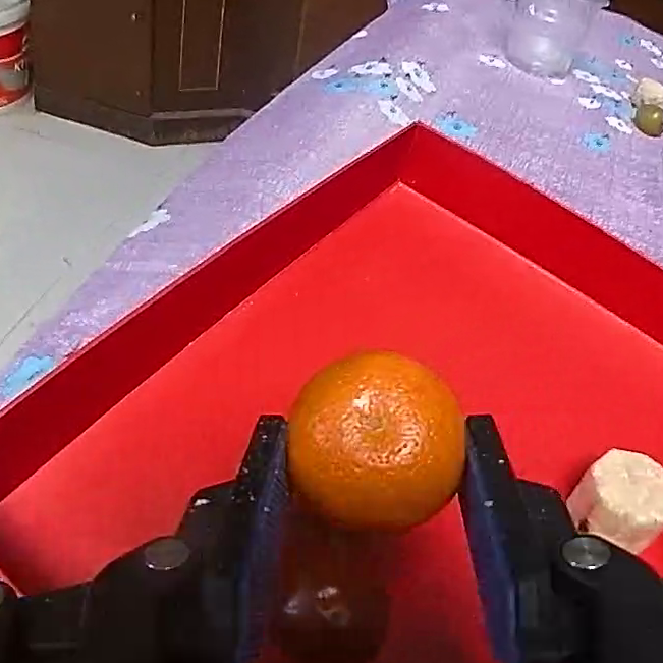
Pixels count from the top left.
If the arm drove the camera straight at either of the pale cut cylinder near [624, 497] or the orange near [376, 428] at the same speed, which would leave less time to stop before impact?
the orange

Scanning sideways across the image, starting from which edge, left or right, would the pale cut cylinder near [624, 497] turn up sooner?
right

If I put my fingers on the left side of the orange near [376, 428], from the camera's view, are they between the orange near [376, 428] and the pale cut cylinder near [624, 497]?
no

